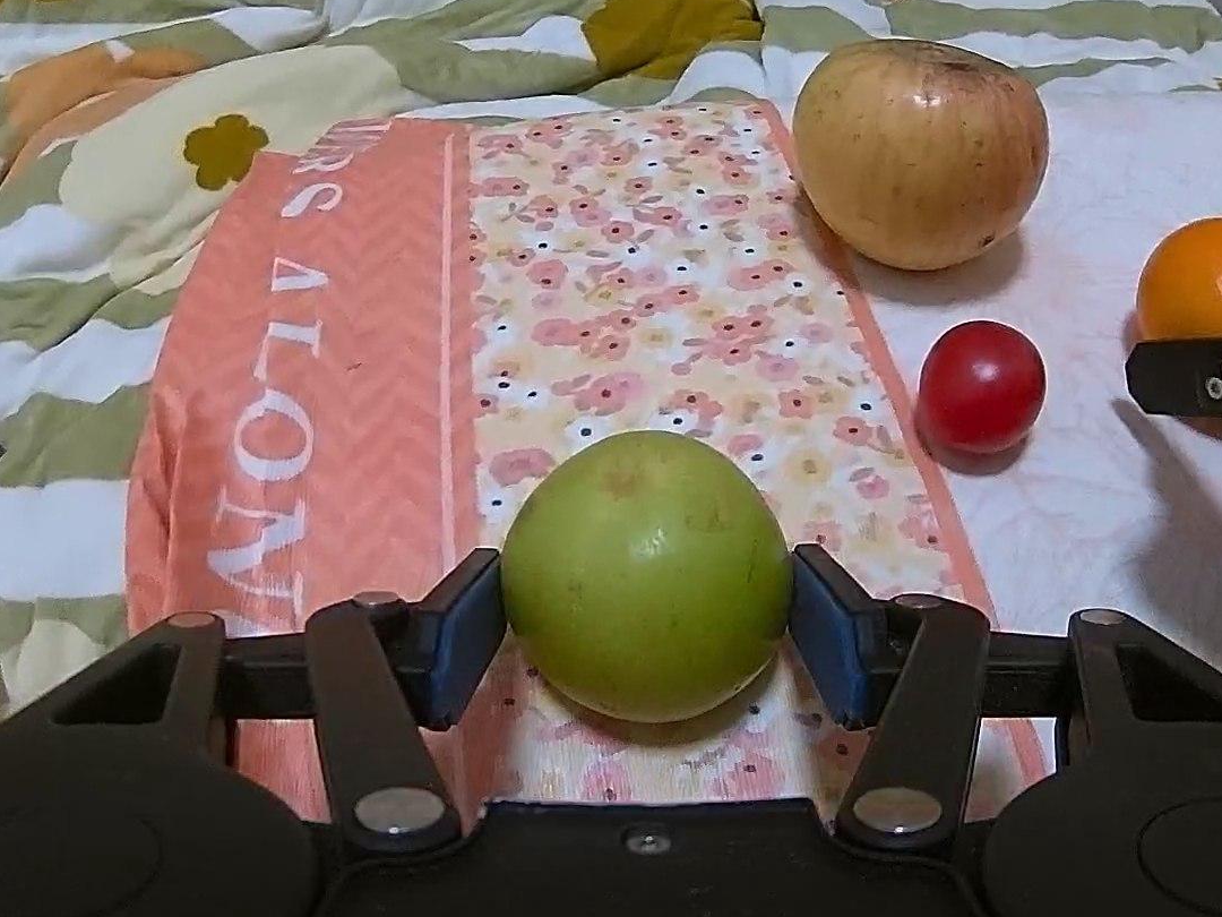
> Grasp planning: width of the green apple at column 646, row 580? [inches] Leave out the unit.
1.9
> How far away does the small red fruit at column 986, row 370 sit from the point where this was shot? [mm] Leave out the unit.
183
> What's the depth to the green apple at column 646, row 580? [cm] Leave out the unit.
12.7
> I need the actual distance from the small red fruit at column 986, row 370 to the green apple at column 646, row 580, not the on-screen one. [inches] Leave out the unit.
4.0
